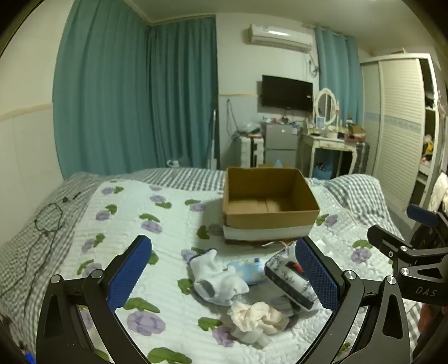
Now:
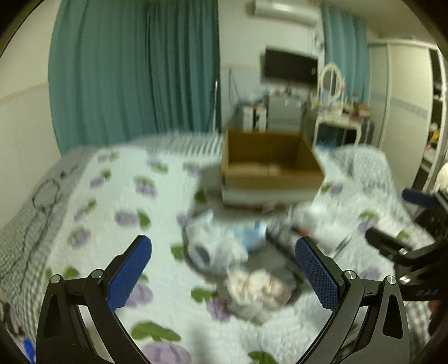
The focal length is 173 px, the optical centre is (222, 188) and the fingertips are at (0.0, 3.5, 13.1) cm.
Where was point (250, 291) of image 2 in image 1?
[251, 320]
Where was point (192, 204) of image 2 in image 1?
[195, 240]
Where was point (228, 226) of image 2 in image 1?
[229, 262]
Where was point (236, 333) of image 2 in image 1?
[240, 356]
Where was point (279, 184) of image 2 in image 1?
[277, 219]
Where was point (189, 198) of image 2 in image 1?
[192, 234]
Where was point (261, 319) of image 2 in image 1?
[262, 344]
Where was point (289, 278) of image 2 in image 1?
[286, 307]
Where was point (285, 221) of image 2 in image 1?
[282, 255]
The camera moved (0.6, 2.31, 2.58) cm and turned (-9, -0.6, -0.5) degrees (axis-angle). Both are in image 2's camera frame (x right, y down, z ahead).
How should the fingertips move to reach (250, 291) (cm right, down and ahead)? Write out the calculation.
In image 1: (251, 320)
Lens distortion: too large to triangulate
Depth ≈ 18.7 cm
Right of the camera ≈ 3.6 cm
Down from the camera ≈ 13.0 cm
From the fingertips = (right, down, depth) - fingertips = (3.6, 13.0, 18.7) - (0.0, 3.5, 13.1) = (3.6, 9.5, 5.6) cm
If I closed now, would that point be between the fingertips? no
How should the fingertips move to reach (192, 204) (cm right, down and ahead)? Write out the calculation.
In image 1: (195, 240)
Lens distortion: small
With the camera's turn undone = (195, 240) rotated by (9, 0.6, 0.5) degrees = (197, 211)
Disparity in y = 211 - 204 = 7 px, too small to triangulate
Depth ≈ 37.7 cm
Right of the camera = (x - centre x) * depth / focal length = (192 - 222) * 37.7 / 173 = -6.5 cm
Down from the camera = (y - centre y) * depth / focal length = (204 - 188) * 37.7 / 173 = 3.5 cm
From the fingertips = (right, down, depth) - fingertips = (-6.5, 3.5, 37.7) - (0.0, 3.5, 13.1) = (-6.5, 0.0, 24.6) cm
If I closed now, would that point be between the fingertips? no
